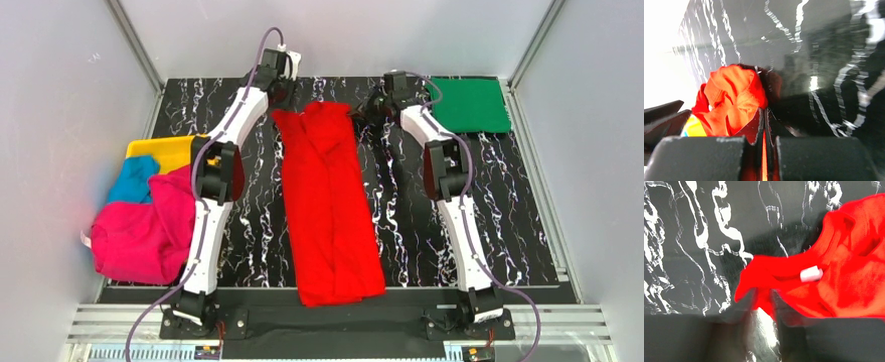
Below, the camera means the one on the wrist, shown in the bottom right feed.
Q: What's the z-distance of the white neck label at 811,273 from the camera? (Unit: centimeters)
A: Close to 16.7 cm.
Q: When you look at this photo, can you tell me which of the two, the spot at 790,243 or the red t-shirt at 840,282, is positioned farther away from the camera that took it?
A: The more distant is the spot at 790,243.
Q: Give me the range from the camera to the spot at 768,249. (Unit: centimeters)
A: Roughly 19.5 cm.
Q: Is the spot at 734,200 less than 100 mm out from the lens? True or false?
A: false
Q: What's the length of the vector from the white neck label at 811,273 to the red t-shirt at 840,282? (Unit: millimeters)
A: Looks like 31 mm.
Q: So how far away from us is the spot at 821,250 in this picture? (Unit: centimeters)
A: 16.8 cm, roughly.
